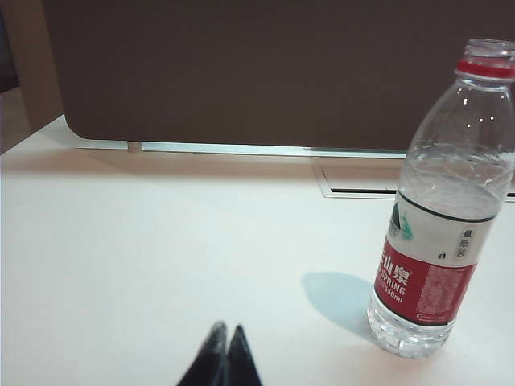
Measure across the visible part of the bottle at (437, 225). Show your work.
Physical size ≈ 22.6 cm
Opposite edges: (394, 352), (502, 42)
Apparent size = sqrt((502 - 394)^2 + (352 - 42)^2) = 328 px
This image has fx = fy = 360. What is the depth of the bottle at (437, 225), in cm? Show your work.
Depth = focal length * physical size / apparent size = 360 * 22.6 / 328 = 24.8 cm
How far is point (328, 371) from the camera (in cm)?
27.2
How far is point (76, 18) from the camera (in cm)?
52.5
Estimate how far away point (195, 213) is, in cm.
46.5
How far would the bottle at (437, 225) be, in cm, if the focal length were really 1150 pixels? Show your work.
Depth = focal length * physical size / apparent size = 1150 * 22.6 / 328 = 79.2 cm
